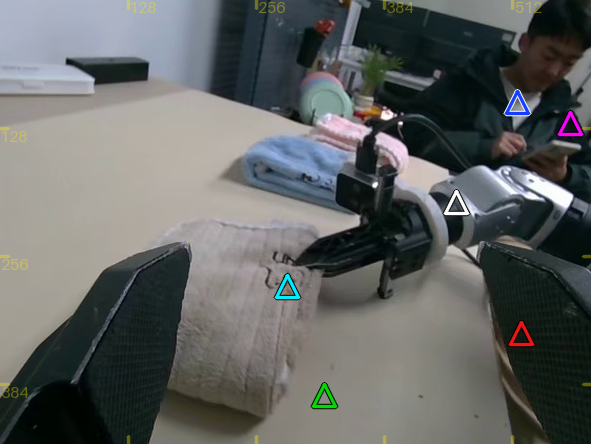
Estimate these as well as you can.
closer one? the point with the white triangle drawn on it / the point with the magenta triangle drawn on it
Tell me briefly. That's the point with the white triangle drawn on it.
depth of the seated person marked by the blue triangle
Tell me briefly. 1.102 metres or so.
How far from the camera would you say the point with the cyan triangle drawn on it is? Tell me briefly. The camera is 0.274 metres from the point with the cyan triangle drawn on it.
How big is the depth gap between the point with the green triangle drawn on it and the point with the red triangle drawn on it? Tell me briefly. Estimated 0.163 metres.
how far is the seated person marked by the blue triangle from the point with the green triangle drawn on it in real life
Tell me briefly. 1.121 metres
